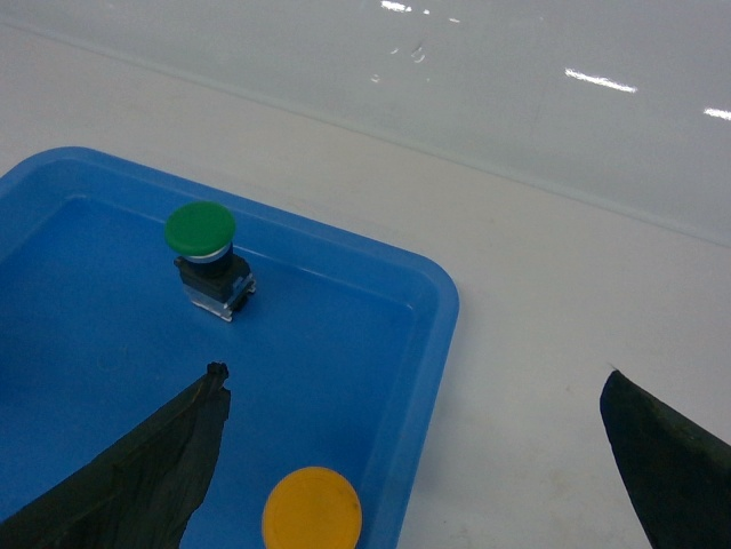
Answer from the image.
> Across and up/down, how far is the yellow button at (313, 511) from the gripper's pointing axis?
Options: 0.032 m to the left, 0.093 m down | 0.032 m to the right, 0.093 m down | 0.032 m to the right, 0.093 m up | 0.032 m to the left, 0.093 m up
0.032 m to the left, 0.093 m down
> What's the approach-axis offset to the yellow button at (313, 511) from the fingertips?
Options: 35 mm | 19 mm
35 mm
